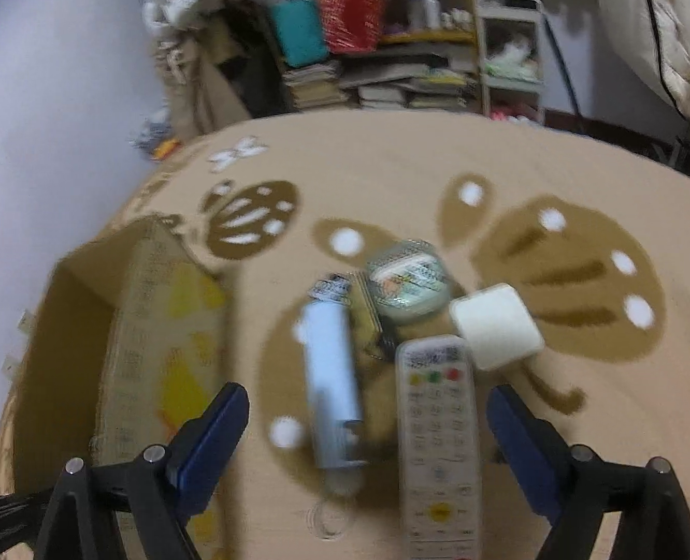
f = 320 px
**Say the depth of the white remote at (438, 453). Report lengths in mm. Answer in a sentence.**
The white remote at (438, 453) lies at roughly 150 mm from the camera.

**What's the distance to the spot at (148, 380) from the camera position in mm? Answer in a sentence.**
Judging by eye, the spot at (148, 380) is 149 mm from the camera.

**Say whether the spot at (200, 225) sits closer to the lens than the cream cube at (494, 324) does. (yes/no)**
no

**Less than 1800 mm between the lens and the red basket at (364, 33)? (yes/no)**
yes

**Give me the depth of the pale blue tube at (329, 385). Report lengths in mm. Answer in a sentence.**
The pale blue tube at (329, 385) lies at roughly 185 mm from the camera.

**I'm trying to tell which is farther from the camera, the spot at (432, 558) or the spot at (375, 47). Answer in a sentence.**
Of the spot at (432, 558) and the spot at (375, 47), the one sitting further away is the spot at (375, 47).

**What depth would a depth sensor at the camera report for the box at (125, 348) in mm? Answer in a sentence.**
The camera sees the box at (125, 348) at a depth of 137 mm.

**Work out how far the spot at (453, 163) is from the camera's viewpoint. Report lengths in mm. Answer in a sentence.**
The spot at (453, 163) appears at a camera distance of 304 mm.

